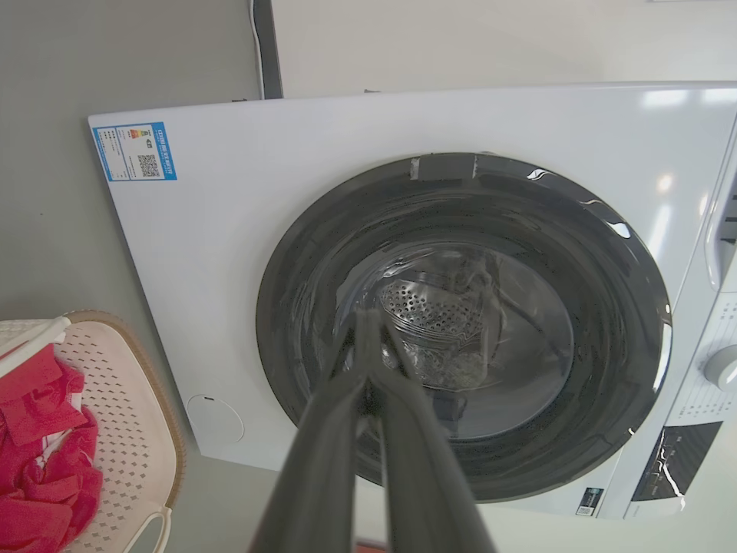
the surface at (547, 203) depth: 34.7 cm
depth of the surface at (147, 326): 57.7 cm
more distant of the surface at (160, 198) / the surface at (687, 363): the surface at (160, 198)
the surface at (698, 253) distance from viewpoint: 34.8 cm
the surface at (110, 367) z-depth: 41.1 cm
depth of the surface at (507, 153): 35.9 cm
